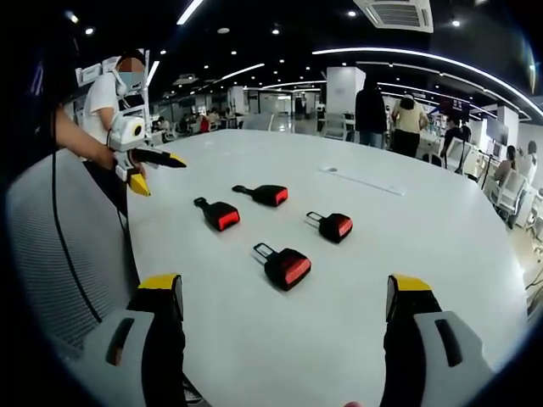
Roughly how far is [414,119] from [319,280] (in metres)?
2.76

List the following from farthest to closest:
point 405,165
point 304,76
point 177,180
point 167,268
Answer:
1. point 304,76
2. point 405,165
3. point 177,180
4. point 167,268

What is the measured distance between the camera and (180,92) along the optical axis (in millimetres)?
5140

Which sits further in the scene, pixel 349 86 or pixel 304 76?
pixel 304 76

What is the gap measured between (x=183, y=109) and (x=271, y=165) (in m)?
6.73

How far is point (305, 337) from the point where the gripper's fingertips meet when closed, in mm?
90

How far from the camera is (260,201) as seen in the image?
1.307ft

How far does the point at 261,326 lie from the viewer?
6.54 inches

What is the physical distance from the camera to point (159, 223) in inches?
13.28

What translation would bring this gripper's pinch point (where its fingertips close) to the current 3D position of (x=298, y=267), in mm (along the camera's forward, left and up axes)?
(92, -23, -21)

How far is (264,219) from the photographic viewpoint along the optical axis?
35.3cm

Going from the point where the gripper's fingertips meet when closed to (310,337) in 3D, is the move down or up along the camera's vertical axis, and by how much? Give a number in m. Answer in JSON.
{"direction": "down", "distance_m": 0.083}

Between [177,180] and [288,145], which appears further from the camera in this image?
[288,145]

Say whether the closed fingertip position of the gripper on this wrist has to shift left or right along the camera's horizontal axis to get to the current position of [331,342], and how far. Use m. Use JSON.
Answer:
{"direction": "right", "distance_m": 0.053}

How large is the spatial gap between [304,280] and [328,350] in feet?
0.34

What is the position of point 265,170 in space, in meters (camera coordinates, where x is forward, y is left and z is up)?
(0.607, 0.040, 0.111)

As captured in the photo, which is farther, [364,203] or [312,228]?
[364,203]

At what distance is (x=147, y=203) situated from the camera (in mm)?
416

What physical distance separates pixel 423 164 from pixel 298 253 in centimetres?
99.8

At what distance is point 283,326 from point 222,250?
0.16 metres

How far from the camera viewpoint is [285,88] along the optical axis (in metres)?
5.77

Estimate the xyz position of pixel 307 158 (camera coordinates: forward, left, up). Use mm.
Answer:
(733, -128, 186)

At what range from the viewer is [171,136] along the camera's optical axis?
3888mm

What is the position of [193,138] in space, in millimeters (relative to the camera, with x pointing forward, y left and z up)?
(1509, 798, 608)

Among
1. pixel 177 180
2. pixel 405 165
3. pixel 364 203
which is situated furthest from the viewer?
pixel 405 165

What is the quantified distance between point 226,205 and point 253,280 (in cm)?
16.8

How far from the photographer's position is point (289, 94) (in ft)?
18.94
